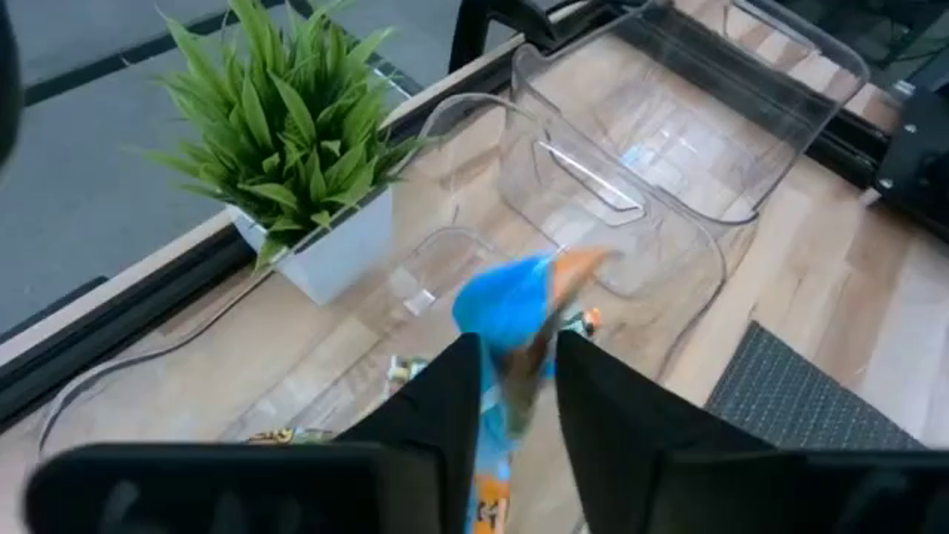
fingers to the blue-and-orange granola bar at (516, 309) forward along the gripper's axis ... 0.008 meters
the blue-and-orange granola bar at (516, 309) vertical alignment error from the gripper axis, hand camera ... up 0.008 meters
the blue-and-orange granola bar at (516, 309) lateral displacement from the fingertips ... left 0.001 meters
